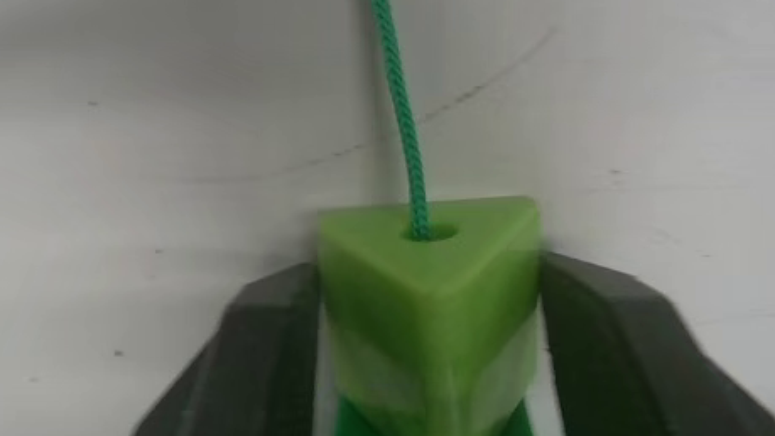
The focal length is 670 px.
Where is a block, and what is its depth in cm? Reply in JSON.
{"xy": [433, 318], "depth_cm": 7.7}
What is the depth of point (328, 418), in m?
0.112
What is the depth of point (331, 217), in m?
0.096
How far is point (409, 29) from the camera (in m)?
0.093
